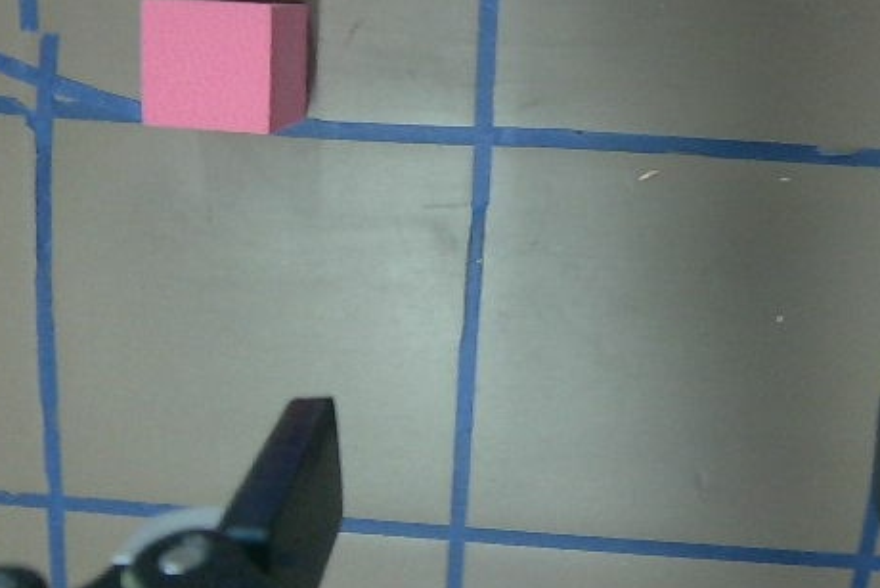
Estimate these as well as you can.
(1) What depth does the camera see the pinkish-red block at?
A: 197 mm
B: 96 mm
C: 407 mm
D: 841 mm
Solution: C
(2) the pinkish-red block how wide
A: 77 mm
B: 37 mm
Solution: A
